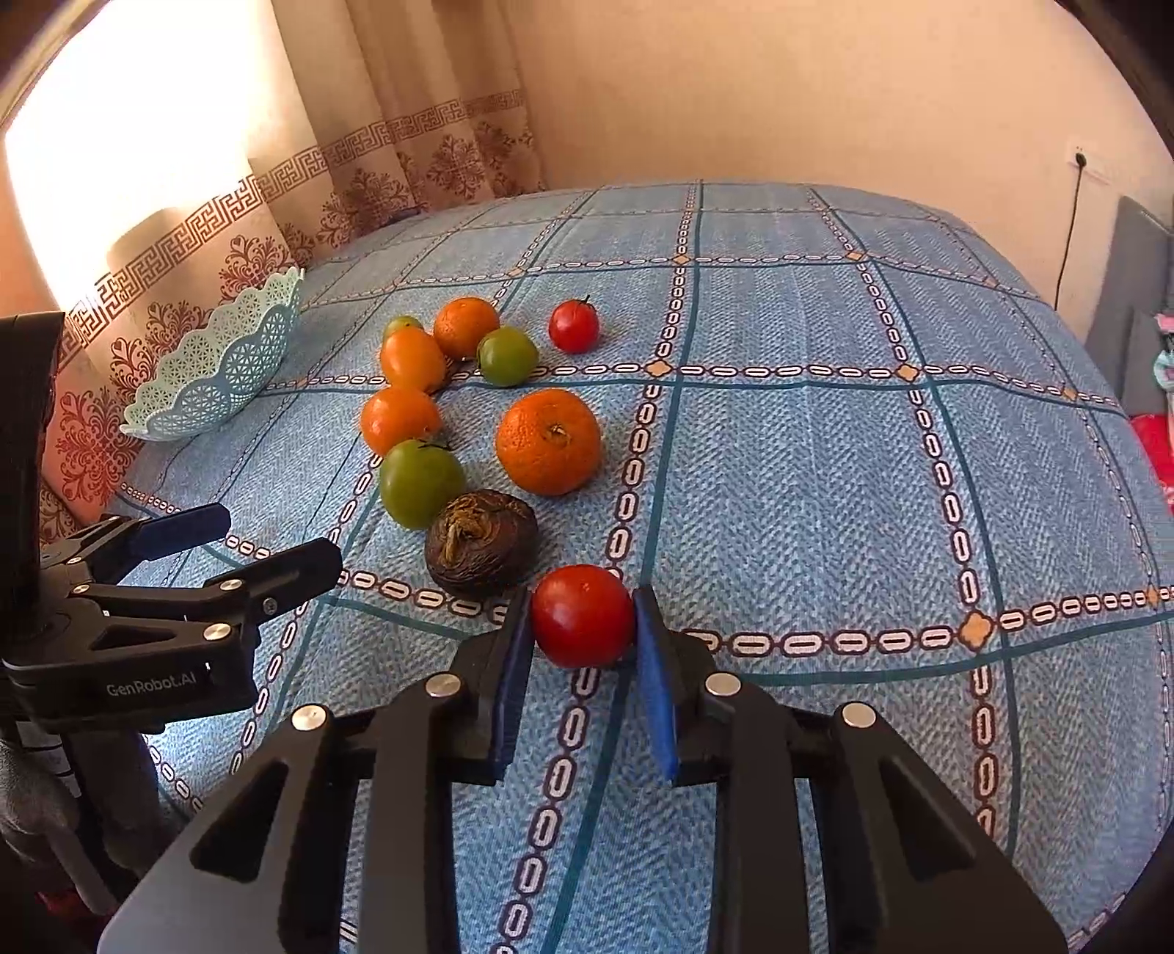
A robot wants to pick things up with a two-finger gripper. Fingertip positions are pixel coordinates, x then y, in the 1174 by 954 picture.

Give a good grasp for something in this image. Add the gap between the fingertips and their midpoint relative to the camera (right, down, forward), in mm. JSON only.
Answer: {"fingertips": [[437, 499], [578, 602]], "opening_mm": 79, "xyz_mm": [-31, 21, 159]}

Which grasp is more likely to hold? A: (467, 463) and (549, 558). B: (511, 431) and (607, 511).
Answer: B

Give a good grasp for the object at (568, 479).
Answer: [[482, 487], [629, 435]]

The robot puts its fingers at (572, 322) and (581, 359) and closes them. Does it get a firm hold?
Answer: Yes

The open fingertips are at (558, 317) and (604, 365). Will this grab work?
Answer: Yes

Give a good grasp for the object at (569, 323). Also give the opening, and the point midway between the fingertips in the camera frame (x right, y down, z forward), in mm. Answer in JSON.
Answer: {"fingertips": [[536, 329], [627, 349]], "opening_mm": 62, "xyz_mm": [-2, -78, 234]}

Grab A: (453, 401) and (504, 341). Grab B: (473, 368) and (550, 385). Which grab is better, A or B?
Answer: B

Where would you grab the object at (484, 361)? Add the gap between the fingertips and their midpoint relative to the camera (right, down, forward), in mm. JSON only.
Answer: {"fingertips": [[470, 373], [563, 368]], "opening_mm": 54, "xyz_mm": [-36, -59, 227]}

